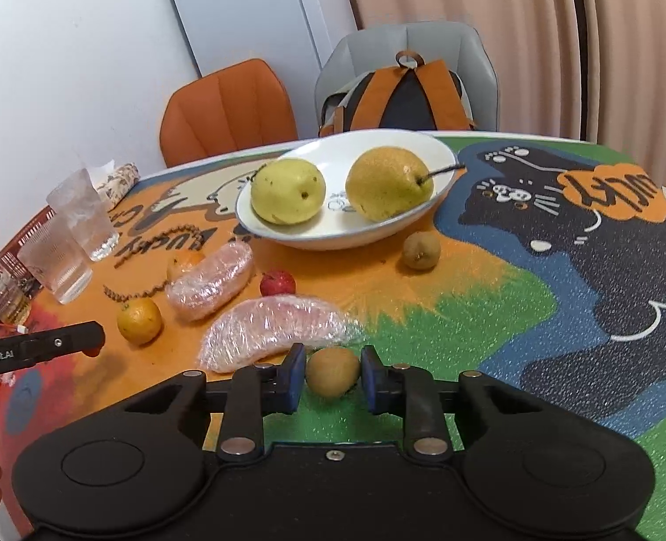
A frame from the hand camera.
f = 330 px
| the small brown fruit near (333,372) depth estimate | 12.8 centimetres. |
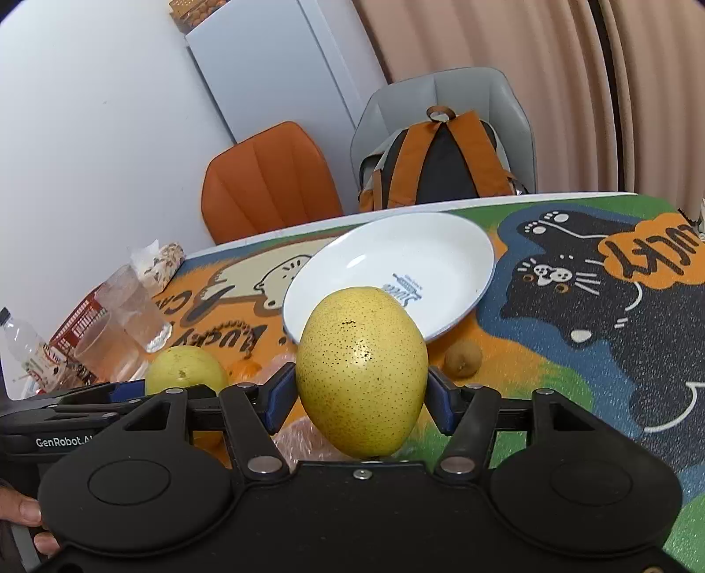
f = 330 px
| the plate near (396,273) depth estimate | 34.6 centimetres. |
